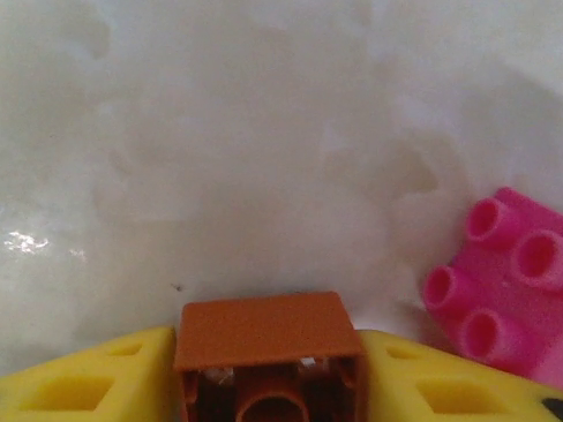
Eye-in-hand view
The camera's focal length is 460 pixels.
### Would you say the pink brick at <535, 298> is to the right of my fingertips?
Yes

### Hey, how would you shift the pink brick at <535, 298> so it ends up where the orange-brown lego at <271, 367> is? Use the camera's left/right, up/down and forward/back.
Left by 4.3 cm, down by 1.5 cm, forward by 1.0 cm

